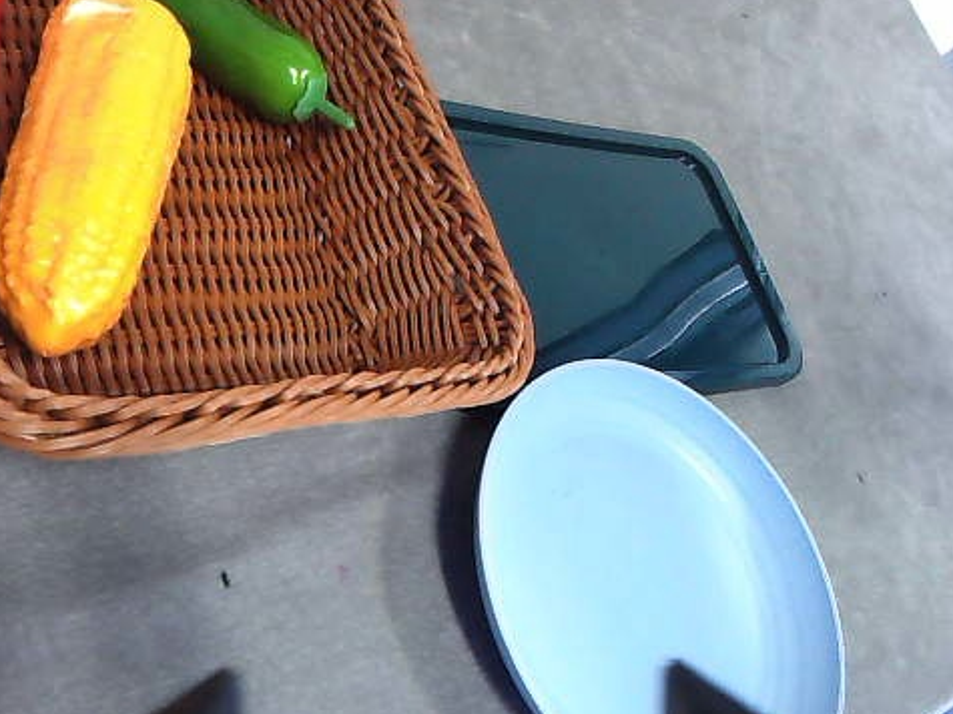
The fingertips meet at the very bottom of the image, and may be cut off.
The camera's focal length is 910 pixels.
measured fingertip distance to the orange-yellow corn: 22.4 centimetres
fingertip-to-brown wicker basket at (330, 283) lateral offset: Left by 4.9 centimetres
wrist image vertical delta from the gripper axis to the green pepper: Up by 9.7 centimetres
the green pepper distance along gripper axis: 26.4 centimetres
forward TCP travel left to the brown wicker basket: 25.1 centimetres
